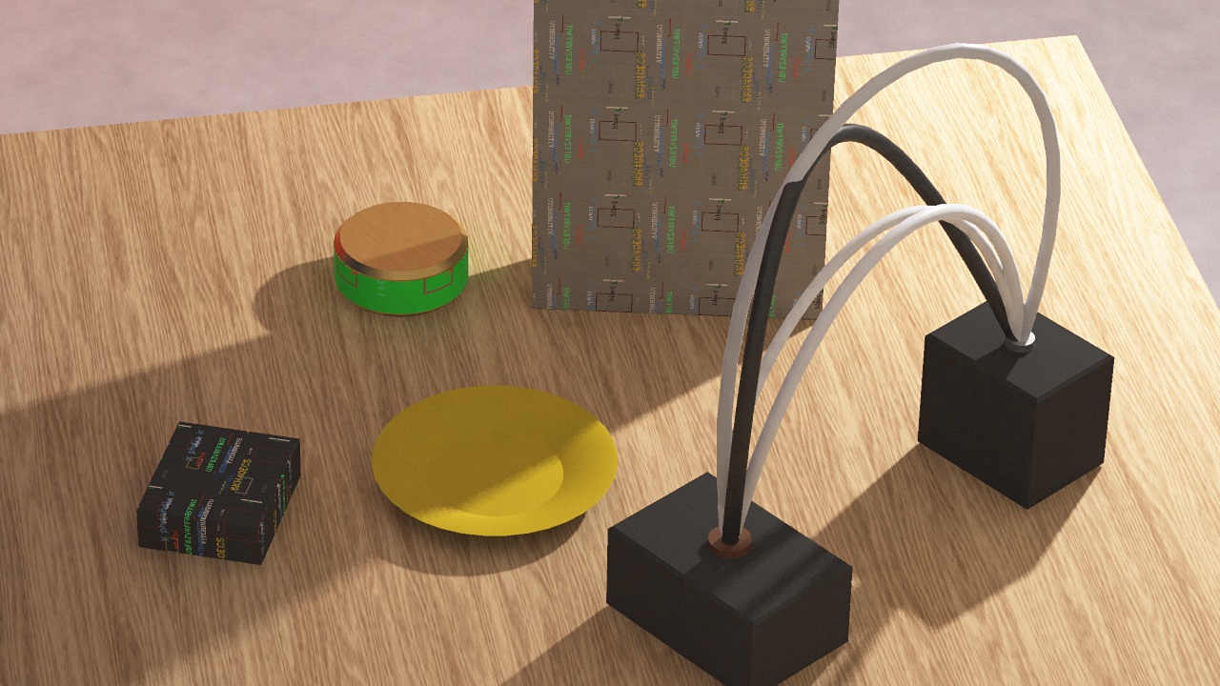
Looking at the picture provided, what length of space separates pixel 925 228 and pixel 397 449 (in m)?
0.421

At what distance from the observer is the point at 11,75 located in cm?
442.6

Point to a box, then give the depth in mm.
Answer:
(219, 493), 2622 mm

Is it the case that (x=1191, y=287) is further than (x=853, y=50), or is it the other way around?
(x=853, y=50)

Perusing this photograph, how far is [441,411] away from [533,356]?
9.2 cm

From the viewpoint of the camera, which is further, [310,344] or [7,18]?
[7,18]

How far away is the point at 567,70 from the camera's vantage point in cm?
271.8

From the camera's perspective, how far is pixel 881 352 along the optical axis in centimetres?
279.4

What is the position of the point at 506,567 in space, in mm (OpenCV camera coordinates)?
(-60, 131, 2616)

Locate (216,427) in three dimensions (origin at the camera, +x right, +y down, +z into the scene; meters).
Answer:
(-0.235, 0.050, 2.673)

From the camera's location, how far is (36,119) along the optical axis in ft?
14.316

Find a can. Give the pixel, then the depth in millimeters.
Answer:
[400, 258], 2806 millimeters

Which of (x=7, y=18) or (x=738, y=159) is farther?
(x=7, y=18)

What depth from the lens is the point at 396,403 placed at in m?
2.743

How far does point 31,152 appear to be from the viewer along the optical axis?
116.47 inches

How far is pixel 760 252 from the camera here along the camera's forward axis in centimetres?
243.0

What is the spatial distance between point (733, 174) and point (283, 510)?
35.4 cm

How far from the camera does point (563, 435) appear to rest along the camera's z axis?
2.704 metres

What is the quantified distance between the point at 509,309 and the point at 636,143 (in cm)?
15.0
